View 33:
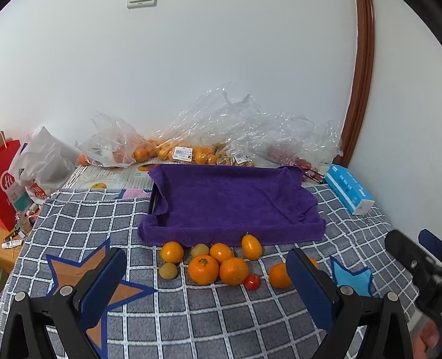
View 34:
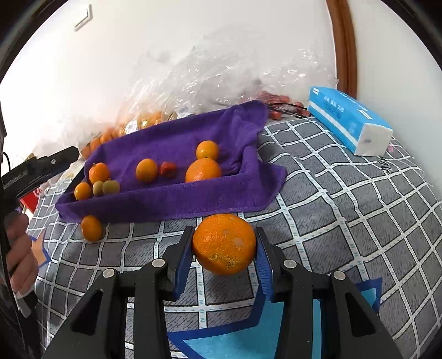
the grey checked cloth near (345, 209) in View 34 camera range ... 132 millimeters
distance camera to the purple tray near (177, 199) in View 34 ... 161 millimeters
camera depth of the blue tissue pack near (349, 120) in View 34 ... 176 millimeters
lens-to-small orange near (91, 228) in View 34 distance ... 157 millimeters
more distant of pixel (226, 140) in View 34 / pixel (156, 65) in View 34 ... pixel (156, 65) in View 34
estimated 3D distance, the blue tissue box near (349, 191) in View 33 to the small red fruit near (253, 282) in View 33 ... 372 millimeters
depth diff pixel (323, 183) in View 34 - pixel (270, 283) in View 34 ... 99 millimeters
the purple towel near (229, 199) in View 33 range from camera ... 410 millimeters
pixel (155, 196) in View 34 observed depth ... 161 millimeters
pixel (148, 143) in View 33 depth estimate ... 537 millimeters
